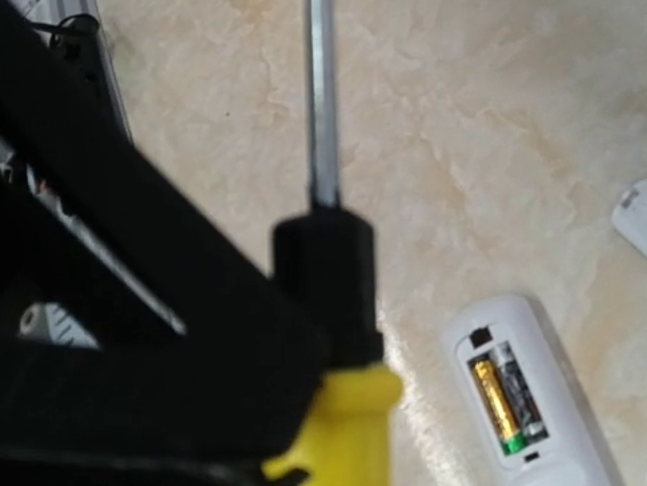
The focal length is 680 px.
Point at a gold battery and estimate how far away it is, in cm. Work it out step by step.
Pixel: (505, 424)
Edges: (479, 360), (516, 450)
Span in pixels = sqrt((516 - 479)^2 + (450 - 360)^2) = 97 px
Physical span ≈ 4.2 cm
Depth = focal length * physical span / span in pixels = 680 * 4.2 / 97 = 29.4 cm
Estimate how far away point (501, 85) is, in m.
0.343
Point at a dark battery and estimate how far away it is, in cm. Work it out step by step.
Pixel: (514, 384)
Edges: (496, 346), (538, 438)
Span in pixels = sqrt((538 - 496)^2 + (438 - 346)^2) = 101 px
Physical span ≈ 4.3 cm
Depth = focal length * physical span / span in pixels = 680 * 4.3 / 101 = 29.0 cm
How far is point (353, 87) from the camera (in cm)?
39.9
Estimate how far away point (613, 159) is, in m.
0.299
